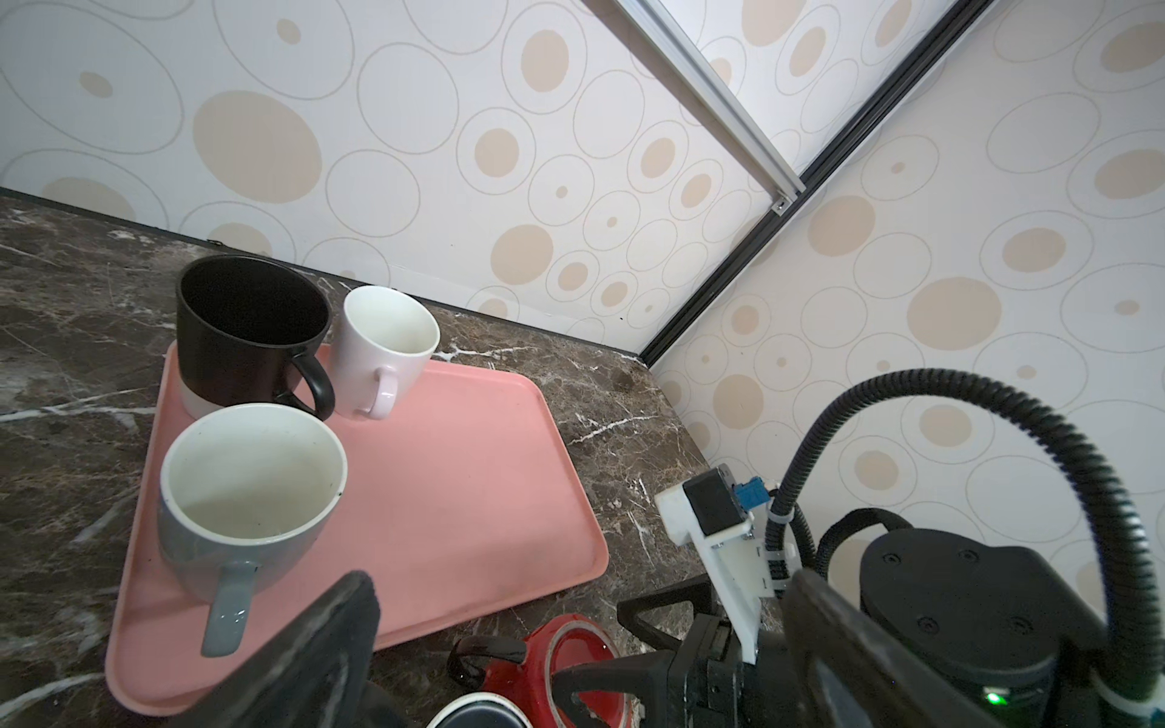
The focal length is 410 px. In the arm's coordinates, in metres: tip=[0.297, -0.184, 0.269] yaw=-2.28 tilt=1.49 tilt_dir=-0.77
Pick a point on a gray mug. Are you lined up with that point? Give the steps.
Gray mug: pixel (253, 492)
Spot straight below the gripper: below the picture
Error right in the picture ≈ -0.106 m
Error up in the picture ≈ 0.133 m
Picture right, in the arm's axes = (cos(yaw), sin(yaw)) = (cos(-2.28), sin(-2.28)) = (-0.651, -0.759)
Picture up, in the arm's axes = (-sin(yaw), cos(yaw)) = (0.759, -0.651)
Move = error right · picture right + error up · picture up = -0.106 · (-0.651, -0.759) + 0.133 · (0.759, -0.651) = (0.170, -0.006) m
Goal = tip + move = (0.297, -0.184) + (0.170, -0.006) = (0.467, -0.190) m
Length of the move = √(0.170² + (-0.006)²) = 0.170 m
Lined up (within 0.02 m)? 0.170 ≥ 0.02, so no
